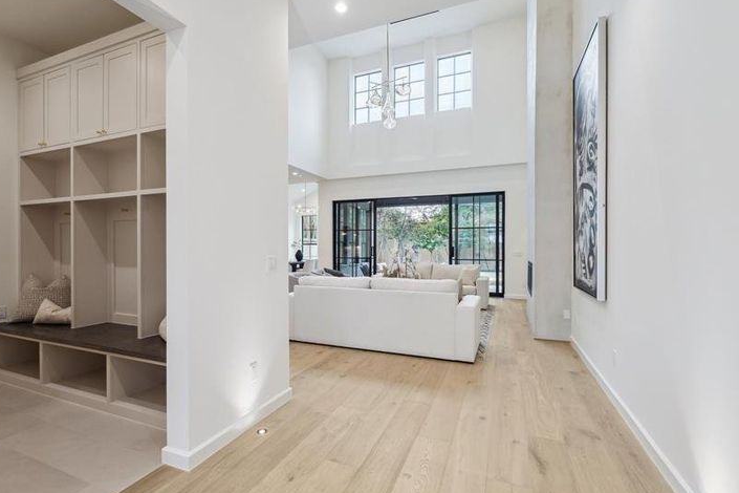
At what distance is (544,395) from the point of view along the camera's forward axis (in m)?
3.01

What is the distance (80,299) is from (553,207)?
490 cm

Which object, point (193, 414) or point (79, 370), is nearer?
point (193, 414)

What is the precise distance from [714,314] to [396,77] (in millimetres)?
9506

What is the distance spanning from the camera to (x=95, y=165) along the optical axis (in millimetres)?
3008

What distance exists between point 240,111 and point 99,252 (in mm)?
1883

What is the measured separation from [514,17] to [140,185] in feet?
30.1

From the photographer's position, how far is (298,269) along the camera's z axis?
9812 millimetres

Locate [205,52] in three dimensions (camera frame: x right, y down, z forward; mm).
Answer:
(-895, -1045, 2020)

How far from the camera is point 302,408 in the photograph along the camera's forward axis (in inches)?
104

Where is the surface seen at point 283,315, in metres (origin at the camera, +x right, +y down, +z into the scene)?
(-0.65, 0.51, 2.74)

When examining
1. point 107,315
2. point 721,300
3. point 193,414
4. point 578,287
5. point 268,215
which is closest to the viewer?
point 721,300

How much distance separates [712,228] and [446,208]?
7.97 meters

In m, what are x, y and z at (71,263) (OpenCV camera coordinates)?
(-2.33, 0.14, 2.77)

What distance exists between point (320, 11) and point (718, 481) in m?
3.61

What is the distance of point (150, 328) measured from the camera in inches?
102

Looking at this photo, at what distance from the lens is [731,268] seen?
1.50 meters

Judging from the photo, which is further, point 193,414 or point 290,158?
point 290,158

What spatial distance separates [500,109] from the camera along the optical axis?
29.1 ft

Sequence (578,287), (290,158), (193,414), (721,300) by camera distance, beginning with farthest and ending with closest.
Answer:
1. (290,158)
2. (578,287)
3. (193,414)
4. (721,300)

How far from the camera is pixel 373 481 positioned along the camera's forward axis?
71.8 inches

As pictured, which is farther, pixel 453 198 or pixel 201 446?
pixel 453 198

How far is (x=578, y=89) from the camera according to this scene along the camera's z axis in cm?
399
